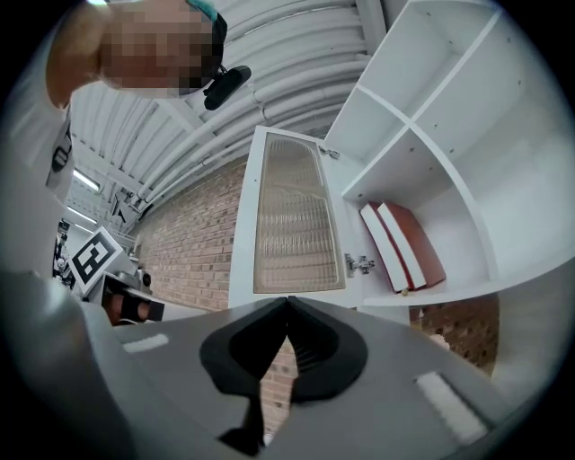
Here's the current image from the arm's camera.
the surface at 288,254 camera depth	29.1 centimeters
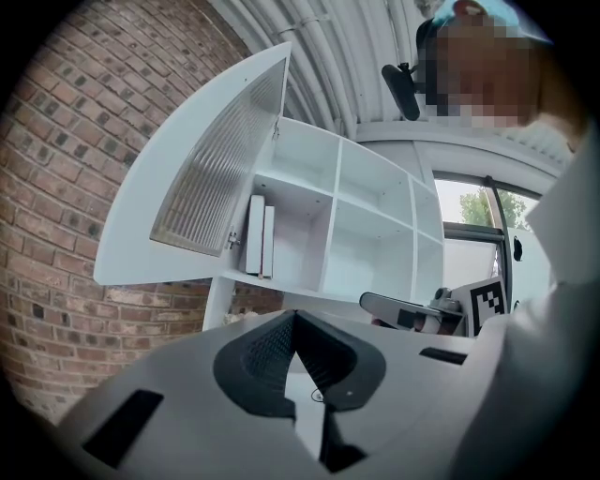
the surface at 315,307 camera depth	96.7 centimeters
